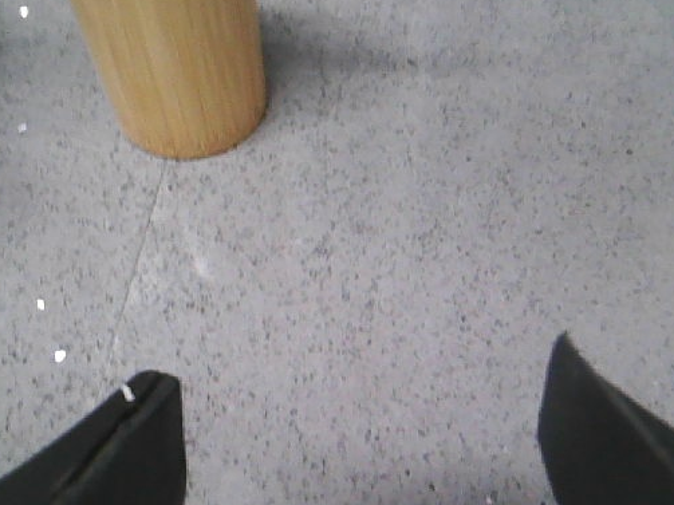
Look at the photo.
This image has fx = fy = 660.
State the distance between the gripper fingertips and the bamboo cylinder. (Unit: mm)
204

